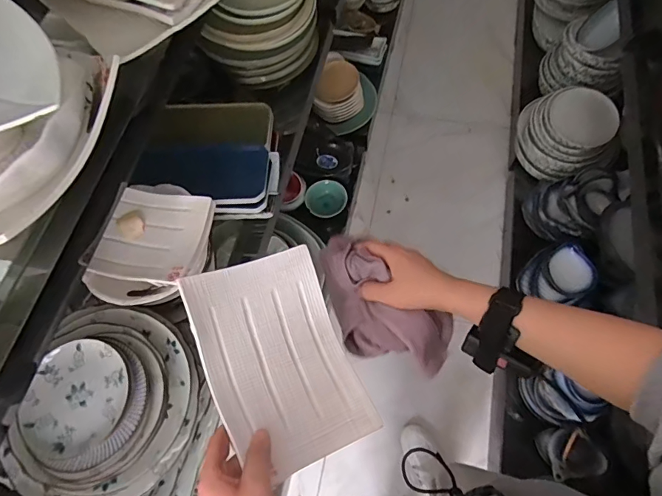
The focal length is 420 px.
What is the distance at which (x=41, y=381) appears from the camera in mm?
588

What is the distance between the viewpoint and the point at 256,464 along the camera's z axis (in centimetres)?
36.3

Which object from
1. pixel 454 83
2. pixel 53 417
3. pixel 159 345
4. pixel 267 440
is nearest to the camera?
pixel 267 440

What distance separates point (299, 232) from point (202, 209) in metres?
0.643

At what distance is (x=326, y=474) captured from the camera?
125.1 centimetres

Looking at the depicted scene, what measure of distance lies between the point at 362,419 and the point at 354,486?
94.7 centimetres

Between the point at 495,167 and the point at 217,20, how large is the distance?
1.268 meters

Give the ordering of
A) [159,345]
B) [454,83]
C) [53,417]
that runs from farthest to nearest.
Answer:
[454,83] > [159,345] > [53,417]

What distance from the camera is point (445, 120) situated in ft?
6.293

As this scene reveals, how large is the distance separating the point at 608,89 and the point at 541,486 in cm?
162.9

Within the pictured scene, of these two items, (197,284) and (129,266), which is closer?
(197,284)

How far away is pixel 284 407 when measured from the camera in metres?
0.432

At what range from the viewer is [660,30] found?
117.6 cm

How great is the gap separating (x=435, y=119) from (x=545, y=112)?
590 millimetres

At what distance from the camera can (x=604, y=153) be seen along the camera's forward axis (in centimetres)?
141.3

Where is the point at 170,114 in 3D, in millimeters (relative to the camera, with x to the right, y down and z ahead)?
(-316, -262, 833)

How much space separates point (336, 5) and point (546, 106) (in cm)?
76.5

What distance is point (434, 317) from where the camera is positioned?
0.474m

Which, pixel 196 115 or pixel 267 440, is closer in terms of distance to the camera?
pixel 267 440

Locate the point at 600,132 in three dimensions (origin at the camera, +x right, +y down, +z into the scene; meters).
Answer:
(0.880, -0.378, 1.383)

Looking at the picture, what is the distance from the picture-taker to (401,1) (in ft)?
7.189

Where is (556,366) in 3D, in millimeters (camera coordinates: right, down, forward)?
(198, 104, 372)

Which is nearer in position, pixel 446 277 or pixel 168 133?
pixel 446 277
